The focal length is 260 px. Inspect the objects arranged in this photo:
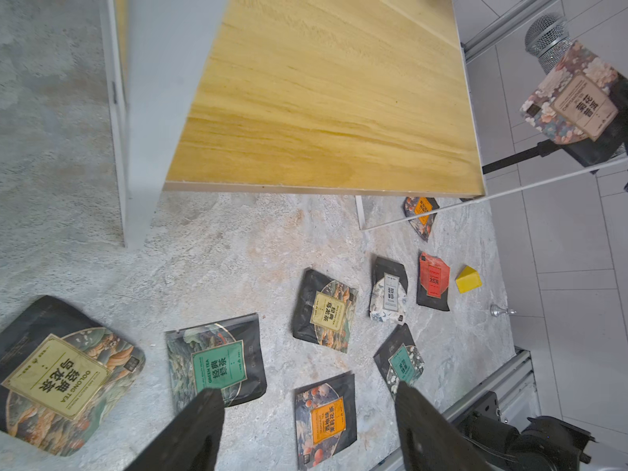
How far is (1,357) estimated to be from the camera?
17.1 centimetres

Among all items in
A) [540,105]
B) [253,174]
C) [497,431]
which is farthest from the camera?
[497,431]

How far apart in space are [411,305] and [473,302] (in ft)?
0.646

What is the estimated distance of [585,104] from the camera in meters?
0.262

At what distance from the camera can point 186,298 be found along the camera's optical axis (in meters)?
0.240

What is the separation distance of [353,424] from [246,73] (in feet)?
1.176

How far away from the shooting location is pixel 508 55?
25.05 inches

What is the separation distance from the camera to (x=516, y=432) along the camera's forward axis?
0.399m

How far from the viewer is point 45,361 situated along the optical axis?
0.181 metres

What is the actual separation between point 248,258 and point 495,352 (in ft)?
1.842

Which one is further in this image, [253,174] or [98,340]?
[98,340]

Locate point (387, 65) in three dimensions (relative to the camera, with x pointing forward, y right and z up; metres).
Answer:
(0.184, 0.050, 0.107)

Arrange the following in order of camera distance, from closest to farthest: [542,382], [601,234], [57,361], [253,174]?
1. [253,174]
2. [57,361]
3. [601,234]
4. [542,382]

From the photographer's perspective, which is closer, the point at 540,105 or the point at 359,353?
the point at 540,105

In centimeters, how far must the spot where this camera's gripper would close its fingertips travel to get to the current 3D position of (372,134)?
14.1

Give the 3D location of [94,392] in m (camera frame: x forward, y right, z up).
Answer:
(0.193, -0.168, -0.112)

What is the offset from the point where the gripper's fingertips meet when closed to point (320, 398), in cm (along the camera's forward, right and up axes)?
(20.3, 0.8, -12.2)

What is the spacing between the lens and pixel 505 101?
646 mm

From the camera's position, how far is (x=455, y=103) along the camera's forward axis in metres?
0.236

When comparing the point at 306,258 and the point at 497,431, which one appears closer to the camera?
the point at 306,258

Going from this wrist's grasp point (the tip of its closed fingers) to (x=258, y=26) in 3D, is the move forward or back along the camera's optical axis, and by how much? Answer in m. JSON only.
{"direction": "forward", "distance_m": 0.037}

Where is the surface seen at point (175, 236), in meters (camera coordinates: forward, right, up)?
(0.243, -0.129, -0.002)

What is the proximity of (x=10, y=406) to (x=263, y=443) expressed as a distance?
0.651 ft

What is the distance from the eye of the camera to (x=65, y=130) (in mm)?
212

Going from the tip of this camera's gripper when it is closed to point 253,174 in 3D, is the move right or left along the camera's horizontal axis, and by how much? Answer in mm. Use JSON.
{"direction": "left", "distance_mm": 27}

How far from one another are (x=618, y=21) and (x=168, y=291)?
0.839 m

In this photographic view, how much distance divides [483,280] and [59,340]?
25.94 inches
